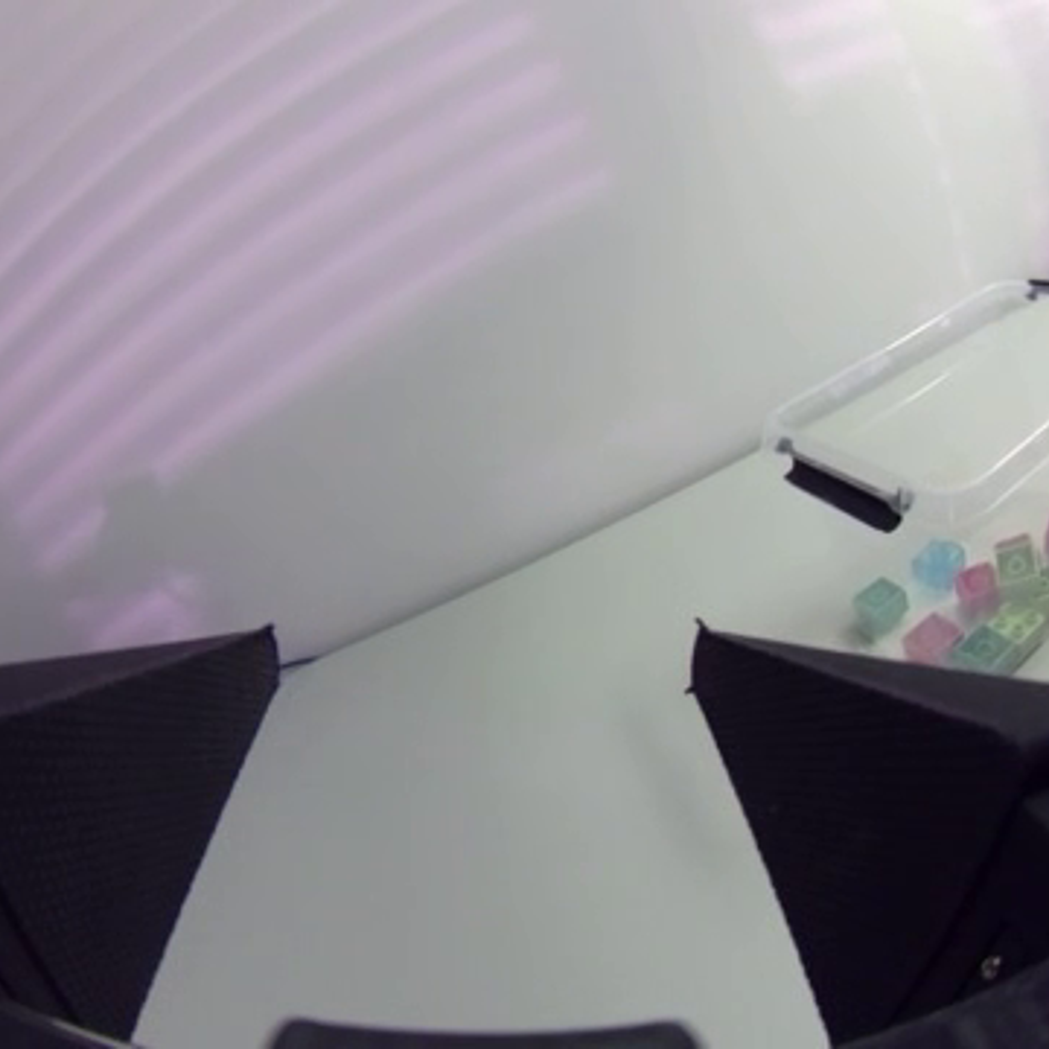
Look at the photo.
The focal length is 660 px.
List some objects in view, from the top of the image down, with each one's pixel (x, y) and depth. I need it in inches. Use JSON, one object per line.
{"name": "colorful translucent cube", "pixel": [936, 566], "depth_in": 16.3}
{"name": "colorful translucent cube", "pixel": [1018, 566], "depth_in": 13.2}
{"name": "colorful translucent cube", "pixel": [881, 604], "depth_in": 16.1}
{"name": "colorful translucent cube", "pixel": [933, 639], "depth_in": 13.7}
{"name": "colorful translucent cube", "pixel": [983, 648], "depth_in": 12.4}

